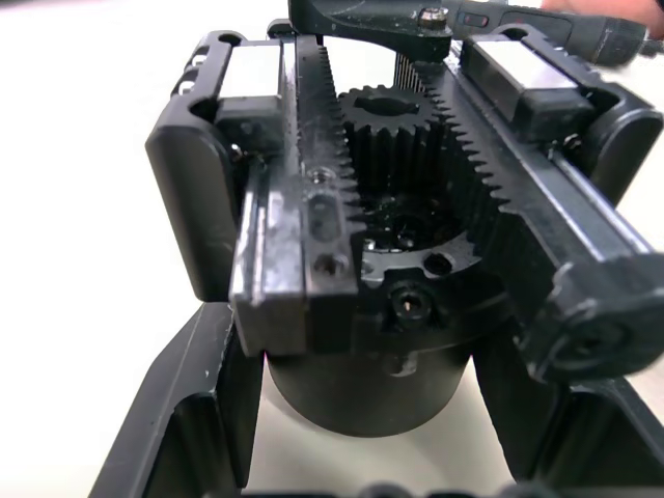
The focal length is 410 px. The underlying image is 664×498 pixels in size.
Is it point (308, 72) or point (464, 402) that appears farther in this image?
point (464, 402)

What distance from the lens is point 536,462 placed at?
0.213 ft

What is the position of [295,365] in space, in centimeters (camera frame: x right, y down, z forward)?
(-0.6, 2.2, 7.4)

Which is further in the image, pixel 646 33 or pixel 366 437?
pixel 646 33

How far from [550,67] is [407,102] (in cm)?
2.1

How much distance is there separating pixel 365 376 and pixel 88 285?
0.089 meters

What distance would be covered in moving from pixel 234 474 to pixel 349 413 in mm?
23

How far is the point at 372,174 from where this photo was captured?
0.067 m

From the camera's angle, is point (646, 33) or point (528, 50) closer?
point (528, 50)

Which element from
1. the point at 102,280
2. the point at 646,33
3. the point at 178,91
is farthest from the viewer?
the point at 646,33

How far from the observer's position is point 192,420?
0.058 metres

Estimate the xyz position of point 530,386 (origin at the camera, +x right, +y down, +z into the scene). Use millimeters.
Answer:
(31, 23, 64)

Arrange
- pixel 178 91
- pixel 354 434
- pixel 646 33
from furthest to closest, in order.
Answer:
pixel 646 33 > pixel 354 434 > pixel 178 91

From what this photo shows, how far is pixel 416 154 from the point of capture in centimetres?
6.5

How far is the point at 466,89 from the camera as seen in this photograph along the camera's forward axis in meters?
0.062

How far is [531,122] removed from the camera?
0.055 m

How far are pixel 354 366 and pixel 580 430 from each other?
34 millimetres

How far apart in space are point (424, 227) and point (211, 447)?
4.7 centimetres

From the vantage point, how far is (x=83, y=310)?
0.359 ft

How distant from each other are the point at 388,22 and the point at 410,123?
0.023 meters

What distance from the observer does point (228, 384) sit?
0.062m

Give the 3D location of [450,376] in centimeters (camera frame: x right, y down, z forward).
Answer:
(2.2, 2.5, 7.6)

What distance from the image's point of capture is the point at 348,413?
78mm
